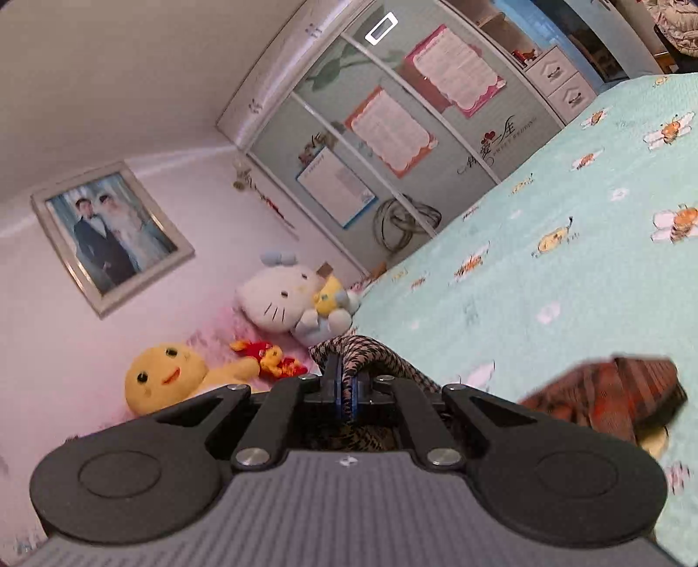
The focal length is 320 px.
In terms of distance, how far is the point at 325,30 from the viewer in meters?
1.931

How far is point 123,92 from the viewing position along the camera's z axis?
139.0 cm

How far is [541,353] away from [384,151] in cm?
220.3

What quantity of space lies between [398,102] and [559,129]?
1.201m

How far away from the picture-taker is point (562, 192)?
775mm

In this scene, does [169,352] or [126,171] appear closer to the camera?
[169,352]

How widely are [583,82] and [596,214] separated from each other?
190.7cm

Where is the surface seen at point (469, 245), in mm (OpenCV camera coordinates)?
(422, -149, 1111)

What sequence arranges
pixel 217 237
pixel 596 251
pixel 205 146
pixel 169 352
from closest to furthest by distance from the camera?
1. pixel 596 251
2. pixel 169 352
3. pixel 217 237
4. pixel 205 146

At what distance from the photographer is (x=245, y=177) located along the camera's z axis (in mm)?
2422

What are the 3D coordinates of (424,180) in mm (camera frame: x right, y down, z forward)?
(554, -804, 2342)

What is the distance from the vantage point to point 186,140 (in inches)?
89.48

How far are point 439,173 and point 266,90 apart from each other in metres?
1.601

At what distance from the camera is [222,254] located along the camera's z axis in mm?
1963

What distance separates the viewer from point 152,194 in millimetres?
1796

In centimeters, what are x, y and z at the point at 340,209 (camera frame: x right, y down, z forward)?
(-8.8, -65.0, 267.8)

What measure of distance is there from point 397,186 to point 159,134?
1.954 m

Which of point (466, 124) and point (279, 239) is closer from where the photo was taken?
point (466, 124)

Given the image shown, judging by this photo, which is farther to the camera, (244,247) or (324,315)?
(244,247)

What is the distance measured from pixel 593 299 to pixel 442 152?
2051 millimetres

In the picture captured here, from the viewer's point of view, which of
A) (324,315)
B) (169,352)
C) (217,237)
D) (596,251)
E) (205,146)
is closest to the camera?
(596,251)

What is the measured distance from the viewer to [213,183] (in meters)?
2.246

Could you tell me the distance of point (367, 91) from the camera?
213.5 cm
